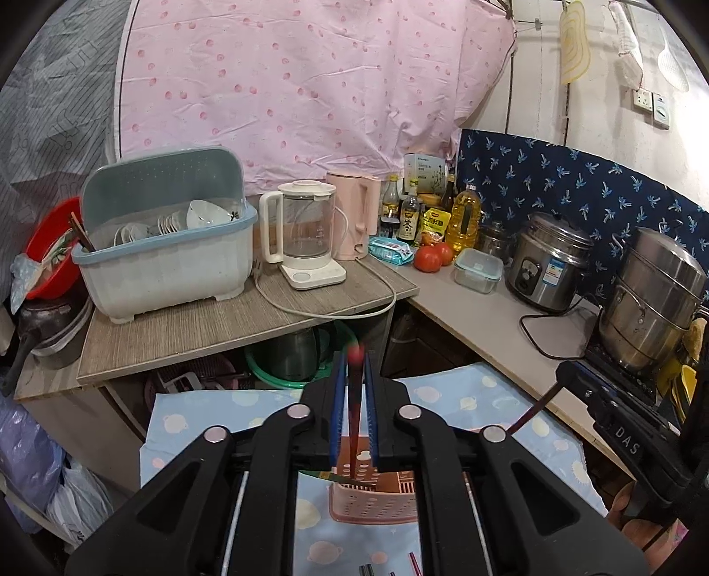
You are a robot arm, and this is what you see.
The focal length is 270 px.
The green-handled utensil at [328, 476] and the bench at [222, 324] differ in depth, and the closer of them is the green-handled utensil.
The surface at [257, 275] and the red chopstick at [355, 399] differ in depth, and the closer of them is the red chopstick at [355, 399].
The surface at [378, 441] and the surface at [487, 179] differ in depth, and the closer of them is the surface at [378, 441].
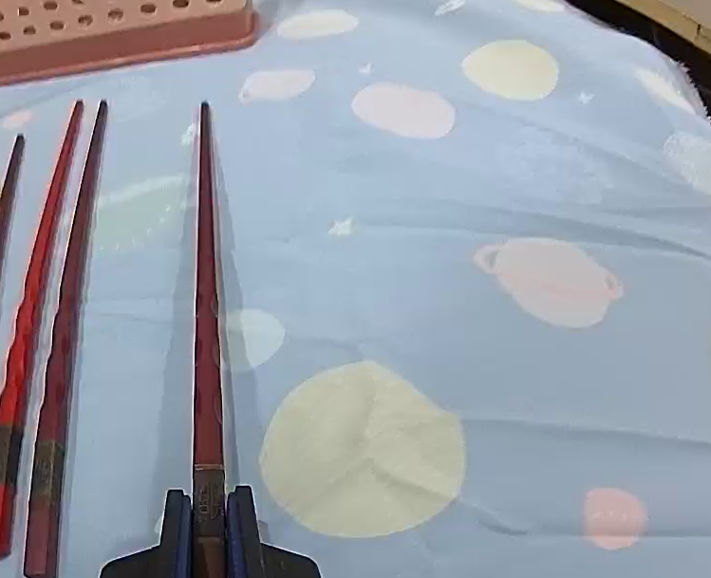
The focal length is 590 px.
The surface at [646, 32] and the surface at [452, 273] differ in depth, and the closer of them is the surface at [452, 273].
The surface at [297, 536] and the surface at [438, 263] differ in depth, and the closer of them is the surface at [297, 536].
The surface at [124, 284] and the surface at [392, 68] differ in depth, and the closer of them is the surface at [124, 284].
